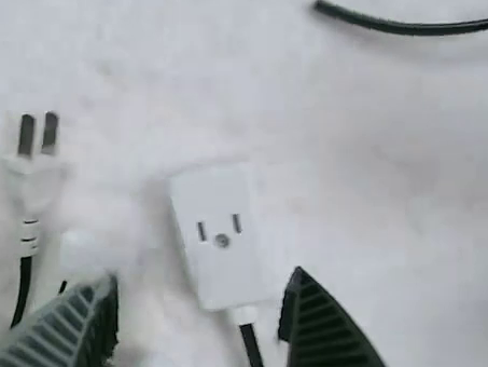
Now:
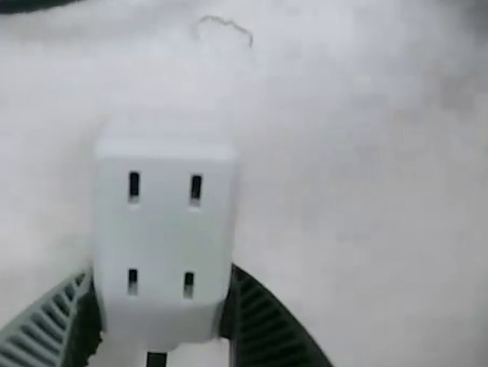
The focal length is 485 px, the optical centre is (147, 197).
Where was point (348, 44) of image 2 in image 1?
out of view
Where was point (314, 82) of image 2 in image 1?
out of view
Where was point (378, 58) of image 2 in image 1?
out of view
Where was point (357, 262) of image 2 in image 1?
out of view
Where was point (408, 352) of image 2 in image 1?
out of view
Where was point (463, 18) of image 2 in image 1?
out of view
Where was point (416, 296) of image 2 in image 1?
out of view
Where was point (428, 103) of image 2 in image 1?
out of view
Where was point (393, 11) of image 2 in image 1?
out of view
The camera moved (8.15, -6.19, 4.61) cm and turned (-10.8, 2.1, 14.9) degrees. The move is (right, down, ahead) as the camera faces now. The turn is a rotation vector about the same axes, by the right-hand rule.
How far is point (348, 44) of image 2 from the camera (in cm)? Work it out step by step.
In image 1: out of view, so can't triangulate
Depth ≈ 10.7 cm
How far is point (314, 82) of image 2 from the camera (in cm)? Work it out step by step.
In image 1: out of view, so can't triangulate
Depth ≈ 11.1 cm
